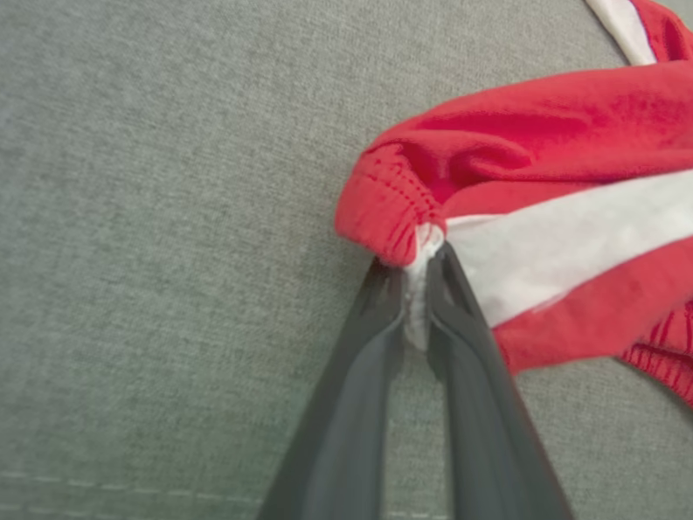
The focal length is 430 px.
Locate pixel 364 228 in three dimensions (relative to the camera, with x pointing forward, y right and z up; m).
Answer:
(0.090, 0.004, 0.007)

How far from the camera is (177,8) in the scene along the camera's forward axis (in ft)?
0.397

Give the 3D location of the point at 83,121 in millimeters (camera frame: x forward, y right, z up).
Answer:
(105, -62, 33)

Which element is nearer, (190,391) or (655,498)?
(190,391)

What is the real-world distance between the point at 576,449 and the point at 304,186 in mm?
112

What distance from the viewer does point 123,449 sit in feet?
0.319

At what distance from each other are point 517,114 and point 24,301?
0.417ft

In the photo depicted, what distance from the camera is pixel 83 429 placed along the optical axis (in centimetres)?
9.6

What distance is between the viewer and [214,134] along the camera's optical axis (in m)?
0.113

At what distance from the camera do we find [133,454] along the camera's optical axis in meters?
0.098

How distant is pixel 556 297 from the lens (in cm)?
9.0

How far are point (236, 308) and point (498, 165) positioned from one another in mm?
77

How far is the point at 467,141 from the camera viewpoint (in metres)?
0.106

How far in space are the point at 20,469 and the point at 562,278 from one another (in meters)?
0.119

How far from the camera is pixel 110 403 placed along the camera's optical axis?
9.7 cm

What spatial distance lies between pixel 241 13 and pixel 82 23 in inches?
1.63

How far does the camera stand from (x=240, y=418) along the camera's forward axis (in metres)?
0.103

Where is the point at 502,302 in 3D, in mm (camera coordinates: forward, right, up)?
(91, 35, -9)

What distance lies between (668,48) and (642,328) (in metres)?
0.194

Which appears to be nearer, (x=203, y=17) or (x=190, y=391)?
(x=190, y=391)

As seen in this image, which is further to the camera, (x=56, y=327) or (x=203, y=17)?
(x=203, y=17)
